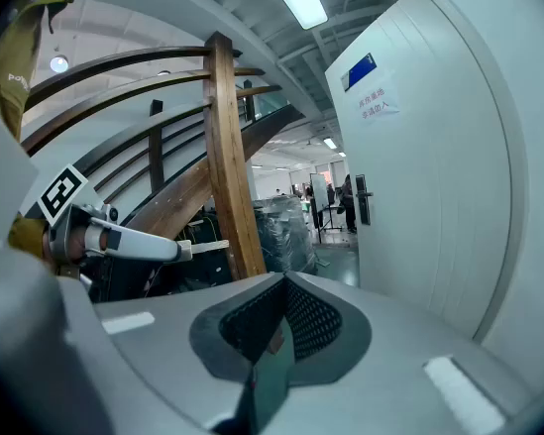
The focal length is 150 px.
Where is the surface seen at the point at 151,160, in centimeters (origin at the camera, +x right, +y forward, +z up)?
(-144.4, 145.6, 63.8)

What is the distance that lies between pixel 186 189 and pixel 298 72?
1896 millimetres

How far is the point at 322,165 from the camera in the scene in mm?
5213

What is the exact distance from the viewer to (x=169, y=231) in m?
0.66

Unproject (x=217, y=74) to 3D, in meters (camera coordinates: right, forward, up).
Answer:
(-0.347, 0.643, 0.827)

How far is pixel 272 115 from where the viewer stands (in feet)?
4.38

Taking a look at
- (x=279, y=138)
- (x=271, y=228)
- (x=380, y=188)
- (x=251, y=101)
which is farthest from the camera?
(x=279, y=138)

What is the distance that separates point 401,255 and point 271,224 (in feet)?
3.27

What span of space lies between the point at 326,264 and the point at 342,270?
253 mm

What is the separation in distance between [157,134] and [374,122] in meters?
2.23

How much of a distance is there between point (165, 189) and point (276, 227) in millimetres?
906

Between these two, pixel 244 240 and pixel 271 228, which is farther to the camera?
pixel 271 228

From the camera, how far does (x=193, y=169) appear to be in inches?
28.76

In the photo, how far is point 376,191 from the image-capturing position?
2.545ft

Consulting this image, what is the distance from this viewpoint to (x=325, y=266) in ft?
6.72

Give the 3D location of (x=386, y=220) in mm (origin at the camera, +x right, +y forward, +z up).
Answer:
(681, 747, -31)

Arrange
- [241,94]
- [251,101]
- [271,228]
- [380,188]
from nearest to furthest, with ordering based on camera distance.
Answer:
1. [380,188]
2. [241,94]
3. [271,228]
4. [251,101]

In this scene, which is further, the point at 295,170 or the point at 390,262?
the point at 295,170

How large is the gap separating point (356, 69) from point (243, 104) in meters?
2.93

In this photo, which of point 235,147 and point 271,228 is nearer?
point 235,147

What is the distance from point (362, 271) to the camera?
3.406 feet

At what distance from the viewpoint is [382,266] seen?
0.83 metres

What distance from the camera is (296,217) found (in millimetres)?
1510
